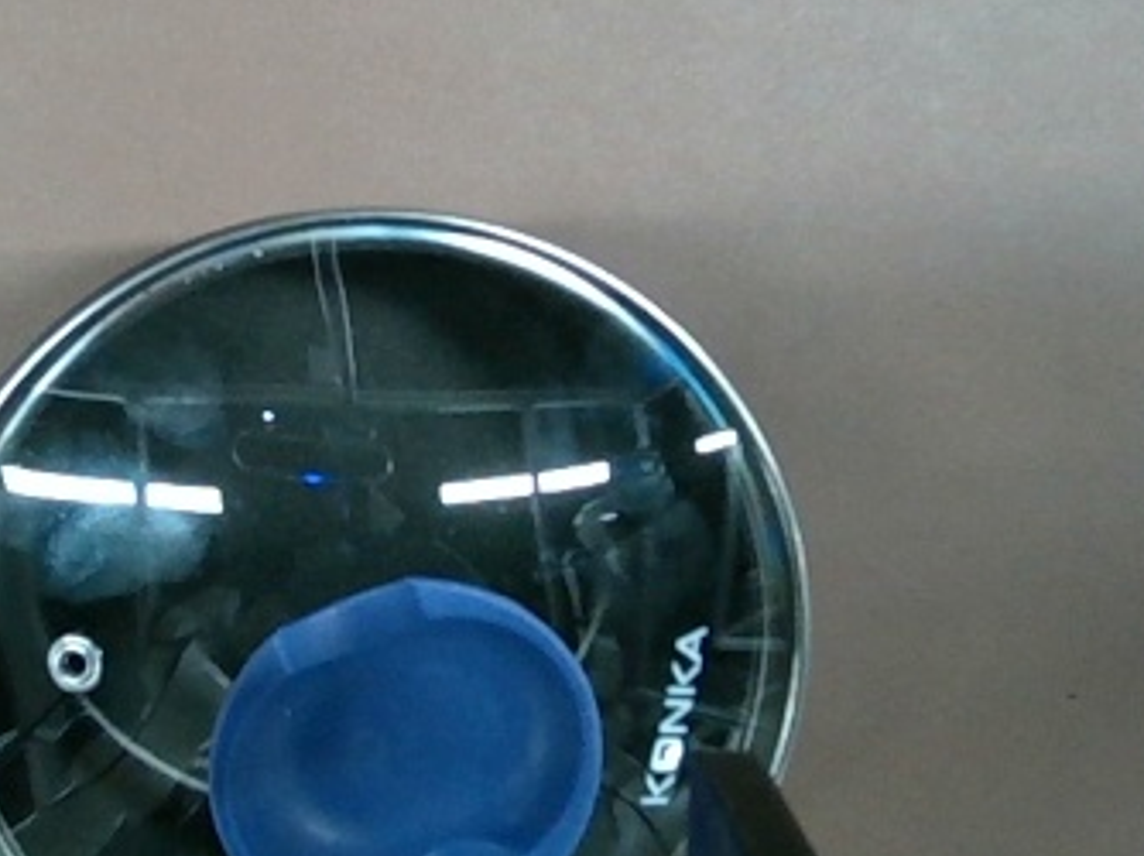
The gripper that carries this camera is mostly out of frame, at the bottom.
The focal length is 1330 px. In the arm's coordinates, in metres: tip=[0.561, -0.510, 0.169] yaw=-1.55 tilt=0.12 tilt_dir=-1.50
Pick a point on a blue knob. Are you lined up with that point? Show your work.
Blue knob: pixel (409, 772)
Where the gripper would land: (284, 701)
Gap right in the image ≈ 0.020 m
Gap up in the image ≈ -0.012 m
Image right, in the arm's axes = (cos(yaw), sin(yaw)) = (cos(-1.55), sin(-1.55)) = (0.021, -1.000)
Image up, in the arm's axes = (-sin(yaw), cos(yaw)) = (1.000, 0.021)
Move = gap right · image right + gap up · image up = 0.020 · (0.021, -1.000) + (-0.012) · (1.000, 0.021) = (-0.012, -0.020) m
Target = tip + move = (0.561, -0.510) + (-0.012, -0.020) = (0.549, -0.530) m
Distance to move = √((-0.012)² + (-0.020)²) = 0.023 m
Lined up (within 0.02 m)? 0.023 ≥ 0.02, so no
